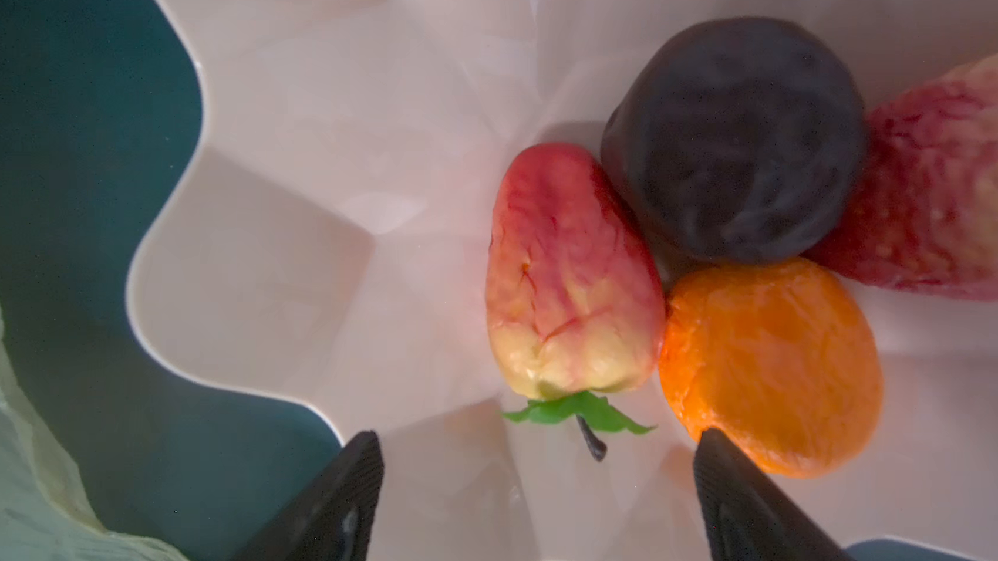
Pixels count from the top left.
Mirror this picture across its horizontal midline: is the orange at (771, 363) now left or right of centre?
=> Right.
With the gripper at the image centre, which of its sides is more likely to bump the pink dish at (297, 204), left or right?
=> Left.
